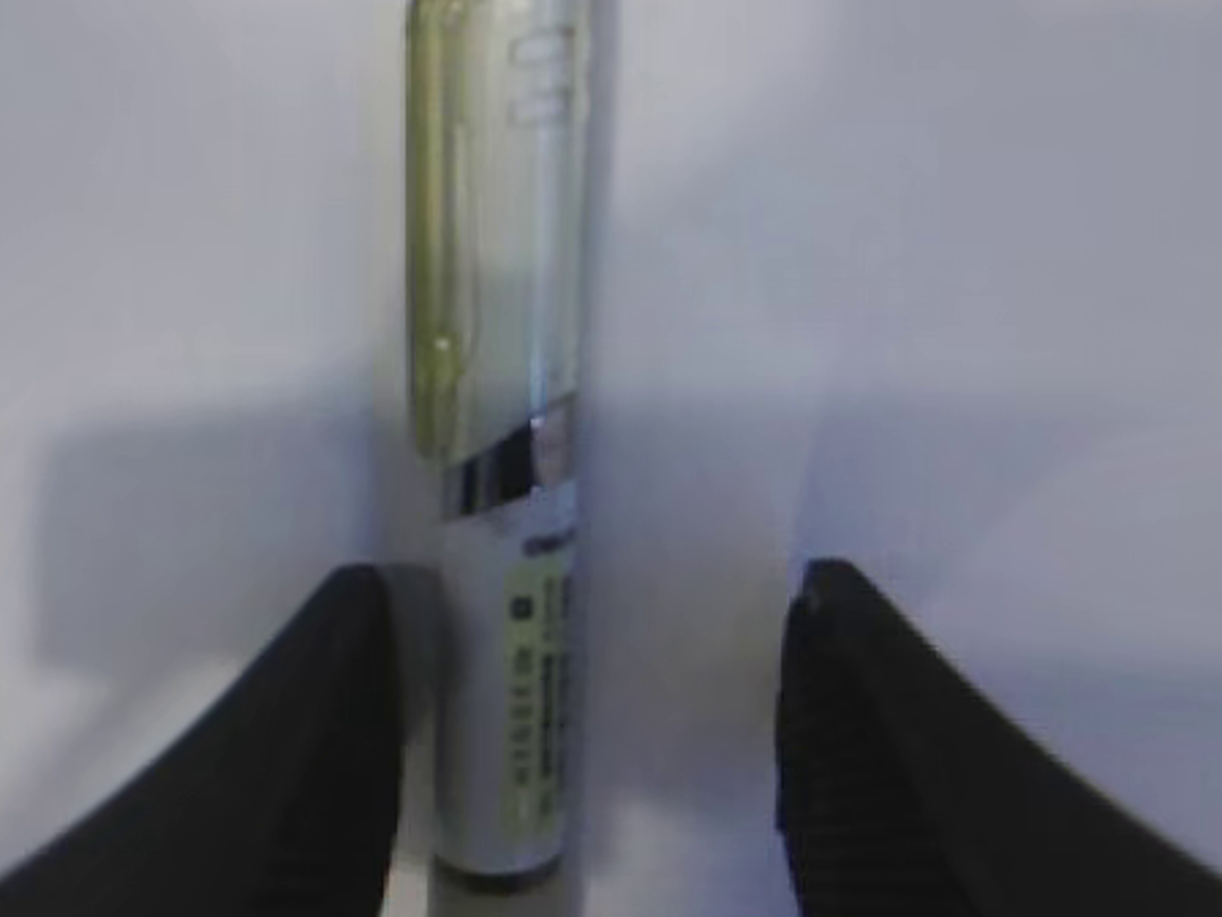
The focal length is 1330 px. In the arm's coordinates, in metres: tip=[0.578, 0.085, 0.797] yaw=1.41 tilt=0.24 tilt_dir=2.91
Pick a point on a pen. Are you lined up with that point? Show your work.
Pen: at (504, 406)
Where the gripper would land: (582, 604)
Gap right in the picture ≈ -0.006 m
Gap up in the picture ≈ 0.019 m
Picture right, in the arm's axes = (cos(yaw), sin(yaw)) = (cos(1.41), sin(1.41)) = (0.160, 0.987)
Picture up, in the arm's axes = (-sin(yaw), cos(yaw)) = (-0.987, 0.160)
Move = gap right × picture right + gap up × picture up = -0.006 × (0.160, 0.987) + 0.019 × (-0.987, 0.160) = (-0.020, -0.003) m
Target = tip + move = (0.578, 0.085) + (-0.020, -0.003) = (0.558, 0.082) m
Length of the move = √((-0.020)² + (-0.003)²) = 0.02022 m
Lined up (within 0.02 m)? 0.02022 ≥ 0.02, so no
